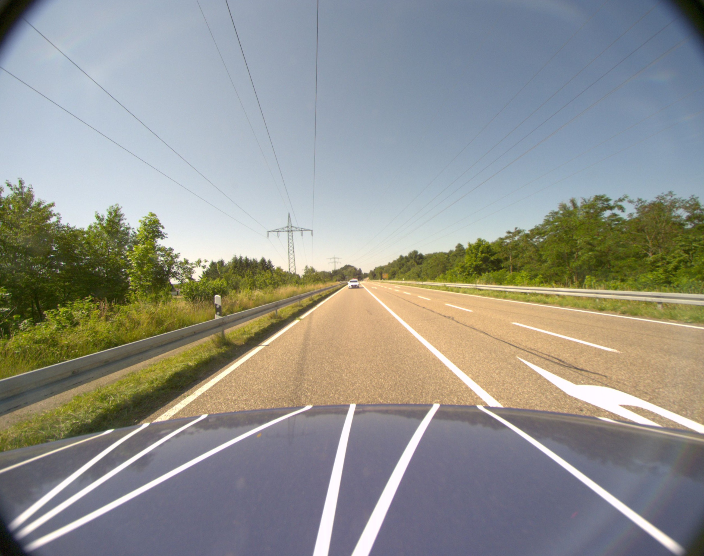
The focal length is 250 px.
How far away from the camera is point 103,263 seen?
1533 cm

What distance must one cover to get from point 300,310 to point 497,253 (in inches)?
1188

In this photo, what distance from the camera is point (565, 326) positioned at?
7.50 m

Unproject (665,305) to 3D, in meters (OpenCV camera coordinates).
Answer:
(9.73, 0.77, 7.71)

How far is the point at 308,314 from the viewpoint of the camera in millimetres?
11957

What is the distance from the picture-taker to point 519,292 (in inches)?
573

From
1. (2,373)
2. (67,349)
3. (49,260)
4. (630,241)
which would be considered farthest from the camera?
(630,241)

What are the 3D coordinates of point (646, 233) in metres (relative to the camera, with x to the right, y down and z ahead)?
(21.42, -3.47, 18.06)

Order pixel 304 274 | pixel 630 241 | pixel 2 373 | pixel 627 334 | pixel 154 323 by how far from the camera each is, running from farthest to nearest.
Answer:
1. pixel 304 274
2. pixel 630 241
3. pixel 154 323
4. pixel 627 334
5. pixel 2 373

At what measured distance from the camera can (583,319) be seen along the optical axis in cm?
842

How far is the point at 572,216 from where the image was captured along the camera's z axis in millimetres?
23315

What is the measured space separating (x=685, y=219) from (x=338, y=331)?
25.9m

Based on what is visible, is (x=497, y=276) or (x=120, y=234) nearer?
(x=120, y=234)

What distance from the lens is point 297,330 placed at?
27.2 feet

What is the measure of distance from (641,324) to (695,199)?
634 inches

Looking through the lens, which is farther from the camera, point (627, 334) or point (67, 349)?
point (627, 334)

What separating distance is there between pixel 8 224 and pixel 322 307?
54.7 feet

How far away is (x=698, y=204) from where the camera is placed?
1709cm

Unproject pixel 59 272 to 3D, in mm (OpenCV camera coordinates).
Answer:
(-16624, -470, 13974)

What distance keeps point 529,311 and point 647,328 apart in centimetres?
367

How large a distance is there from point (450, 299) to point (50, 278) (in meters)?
25.3

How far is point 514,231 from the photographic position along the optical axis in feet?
95.6

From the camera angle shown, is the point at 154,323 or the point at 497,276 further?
the point at 497,276
